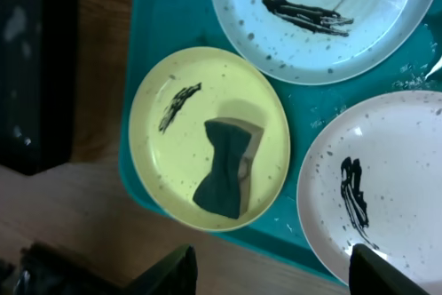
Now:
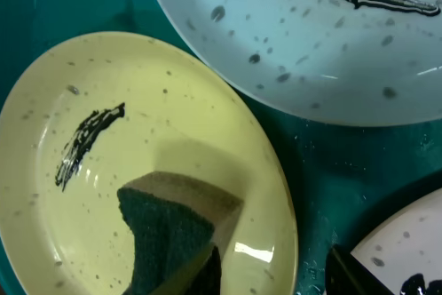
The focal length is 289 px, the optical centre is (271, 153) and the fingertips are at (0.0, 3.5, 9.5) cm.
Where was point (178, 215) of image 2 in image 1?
[235, 129]
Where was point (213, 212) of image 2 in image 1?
[249, 130]
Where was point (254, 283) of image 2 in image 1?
[270, 172]
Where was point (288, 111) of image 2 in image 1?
[285, 80]
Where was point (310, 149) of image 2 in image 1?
[296, 100]
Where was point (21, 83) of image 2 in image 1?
[149, 74]
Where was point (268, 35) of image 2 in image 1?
[275, 46]
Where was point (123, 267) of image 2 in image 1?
[198, 174]
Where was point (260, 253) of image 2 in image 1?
[273, 155]
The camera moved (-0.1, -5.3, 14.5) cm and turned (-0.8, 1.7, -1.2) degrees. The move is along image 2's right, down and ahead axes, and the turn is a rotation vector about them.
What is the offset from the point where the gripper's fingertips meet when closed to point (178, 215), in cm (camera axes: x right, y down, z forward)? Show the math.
In image 1: (235, 129)
Lens distortion: small
With the camera's turn undone = (235, 129) rotated by (0.8, -1.7, 1.2) degrees = (227, 124)
Disparity in y = 124 - 215 = -91 px
Pixels from centre = 124 - 153 = -29 px
Depth = (focal length * move down - pixels from centre * move ahead) / disparity = (289 * (-5.3) - (-29) * 14.5) / (-91) = (-1531.7 - (-420.5)) / (-91) = -1111.2 / (-91) = 12.2 cm
Right of the camera = (x - centre x) * depth / focal length = (178 - 271) * 12.2 / 289 = -3.9 cm
Down from the camera = (y - centre y) * depth / focal length = (215 - 153) * 12.2 / 289 = 2.6 cm
Offset = (right, down, depth) - fingertips = (-3.9, 2.6, 12.2) - (0.0, 3.5, 9.5) = (-3.9, -0.9, 2.7) cm
Is that point where the fingertips would close? no
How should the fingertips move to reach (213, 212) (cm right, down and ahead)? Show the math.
In image 1: (249, 130)
Lens distortion: small
With the camera's turn undone = (249, 130) rotated by (0.8, -1.7, 1.2) degrees = (241, 125)
Disparity in y = 125 - 212 = -87 px
Pixels from centre = 125 - 153 = -28 px
Depth = (focal length * move down - pixels from centre * move ahead) / disparity = (289 * (-5.3) - (-28) * 14.5) / (-87) = (-1531.7 - (-406)) / (-87) = -1125.7 / (-87) = 12.9 cm
Right of the camera = (x - centre x) * depth / focal length = (213 - 271) * 12.9 / 289 = -2.6 cm
Down from the camera = (y - centre y) * depth / focal length = (212 - 153) * 12.9 / 289 = 2.6 cm
Offset = (right, down, depth) - fingertips = (-2.6, 2.6, 12.9) - (0.0, 3.5, 9.5) = (-2.6, -0.9, 3.4) cm
Is that point where the fingertips would close? no
